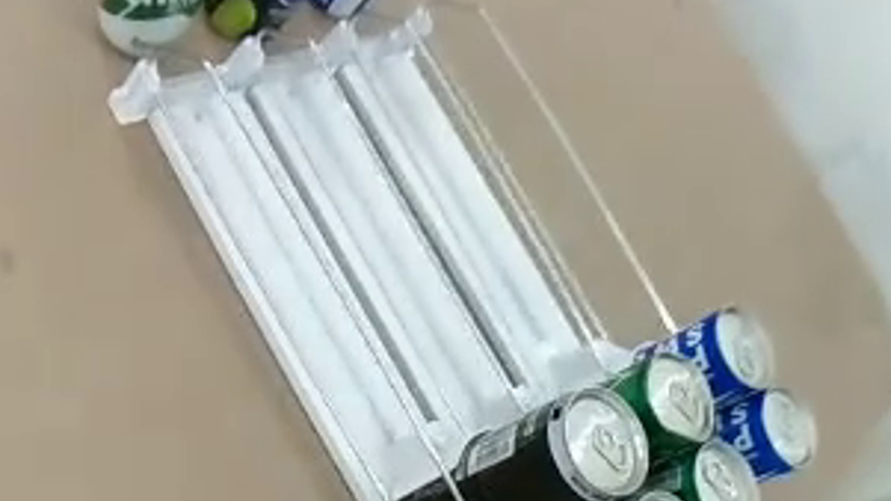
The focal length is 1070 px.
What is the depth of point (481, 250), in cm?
69.2
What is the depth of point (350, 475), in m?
0.563
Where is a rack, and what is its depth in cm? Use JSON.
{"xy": [424, 312], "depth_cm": 63.7}
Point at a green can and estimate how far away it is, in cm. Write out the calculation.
Location: (667, 386)
Edge pixels: (644, 360), (695, 443)
Apparent span = sqrt((695 - 644)^2 + (443 - 360)^2) = 97 px
Real span ≈ 5.0 cm
Distance from the camera = focal length * real span / apparent span = 1070 * 5.0 / 97 = 55.2 cm
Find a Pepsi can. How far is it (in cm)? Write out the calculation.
Location: (765, 428)
Edge pixels: (739, 402), (806, 464)
Apparent span = sqrt((806 - 739)^2 + (464 - 402)^2) = 91 px
Real span ≈ 5.4 cm
Distance from the camera = focal length * real span / apparent span = 1070 * 5.4 / 91 = 63.5 cm
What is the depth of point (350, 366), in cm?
58.9
